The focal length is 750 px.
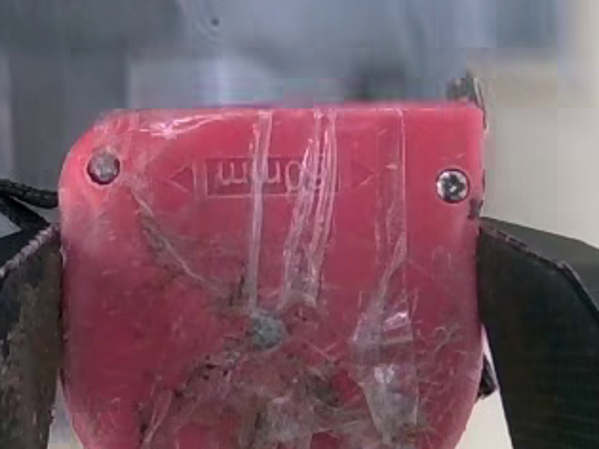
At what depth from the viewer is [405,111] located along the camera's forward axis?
0.097 m

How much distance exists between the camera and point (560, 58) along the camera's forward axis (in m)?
0.177

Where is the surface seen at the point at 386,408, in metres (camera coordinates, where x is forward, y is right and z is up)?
(0.099, 0.011, -0.024)

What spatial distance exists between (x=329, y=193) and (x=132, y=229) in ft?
0.084

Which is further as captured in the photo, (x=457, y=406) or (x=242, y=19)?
(x=242, y=19)

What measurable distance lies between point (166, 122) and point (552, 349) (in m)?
0.051

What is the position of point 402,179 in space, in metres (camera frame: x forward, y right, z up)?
(0.097, 0.013, 0.006)

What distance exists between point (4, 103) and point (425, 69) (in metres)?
0.090

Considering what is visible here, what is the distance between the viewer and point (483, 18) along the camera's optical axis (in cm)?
16.6

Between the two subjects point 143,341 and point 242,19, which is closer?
point 143,341

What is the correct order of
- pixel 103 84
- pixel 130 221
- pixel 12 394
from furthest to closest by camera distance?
1. pixel 103 84
2. pixel 130 221
3. pixel 12 394

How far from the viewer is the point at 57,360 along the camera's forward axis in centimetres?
9.4

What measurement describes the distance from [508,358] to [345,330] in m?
0.020

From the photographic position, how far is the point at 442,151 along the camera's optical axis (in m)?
0.098

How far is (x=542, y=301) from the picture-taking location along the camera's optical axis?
83 millimetres

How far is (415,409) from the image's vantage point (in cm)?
10.0

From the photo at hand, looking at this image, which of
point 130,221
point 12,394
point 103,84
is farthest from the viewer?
point 103,84

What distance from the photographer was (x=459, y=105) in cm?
10.0

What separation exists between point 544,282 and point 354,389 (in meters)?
0.029

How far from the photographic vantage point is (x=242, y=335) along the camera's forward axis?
96 mm

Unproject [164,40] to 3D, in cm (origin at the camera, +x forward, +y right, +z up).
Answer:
(15.5, -2.9, 3.9)

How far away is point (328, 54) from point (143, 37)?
1.55 inches

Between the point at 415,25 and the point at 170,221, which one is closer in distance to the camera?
the point at 170,221
